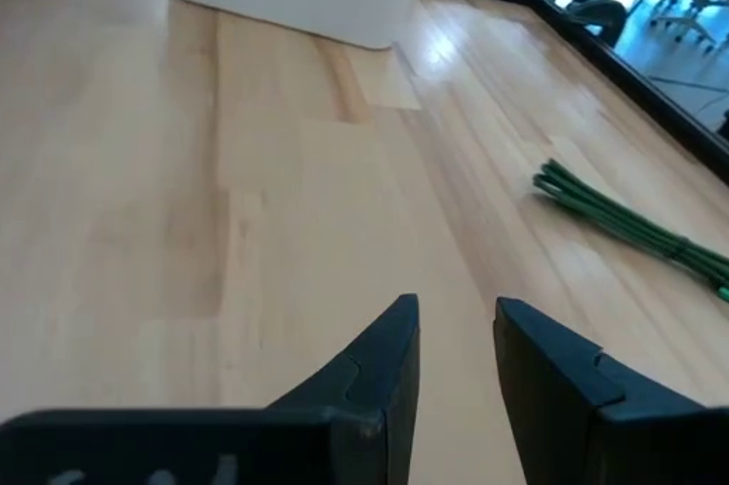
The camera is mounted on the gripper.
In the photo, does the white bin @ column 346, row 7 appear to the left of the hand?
Yes
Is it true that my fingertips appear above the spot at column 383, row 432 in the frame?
Yes.
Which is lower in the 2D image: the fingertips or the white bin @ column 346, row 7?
The fingertips are lower in the 2D image.
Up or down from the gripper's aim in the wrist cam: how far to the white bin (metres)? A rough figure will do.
Looks like 0.09 meters up.
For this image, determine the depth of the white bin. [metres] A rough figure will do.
0.34 meters, roughly.
